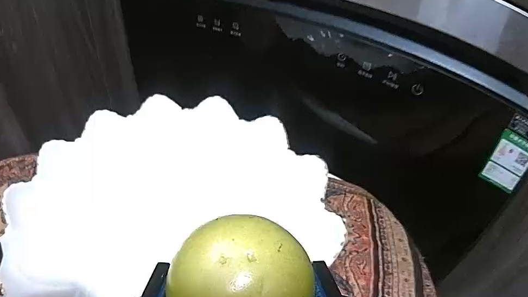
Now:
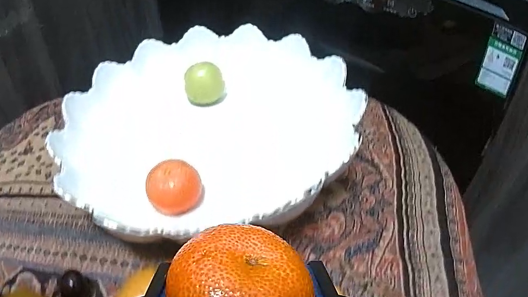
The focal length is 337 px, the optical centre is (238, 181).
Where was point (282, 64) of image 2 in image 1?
[254, 150]
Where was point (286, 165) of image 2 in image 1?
hidden
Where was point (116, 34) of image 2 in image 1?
[82, 72]
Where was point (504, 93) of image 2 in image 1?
[510, 189]
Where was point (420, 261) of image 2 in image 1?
out of view
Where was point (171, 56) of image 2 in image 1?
[126, 130]
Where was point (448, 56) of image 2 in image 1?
[451, 141]
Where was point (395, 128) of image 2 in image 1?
[379, 232]
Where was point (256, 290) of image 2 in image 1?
moved
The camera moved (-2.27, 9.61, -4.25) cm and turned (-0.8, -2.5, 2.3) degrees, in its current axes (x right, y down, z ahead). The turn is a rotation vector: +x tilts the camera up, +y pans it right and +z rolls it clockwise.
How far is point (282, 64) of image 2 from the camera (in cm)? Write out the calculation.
In image 1: (254, 150)
Lens distortion: too large to triangulate
Depth ≈ 35.2 cm
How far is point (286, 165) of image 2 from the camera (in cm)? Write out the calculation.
In image 1: hidden, so can't triangulate
Depth ≈ 30.1 cm
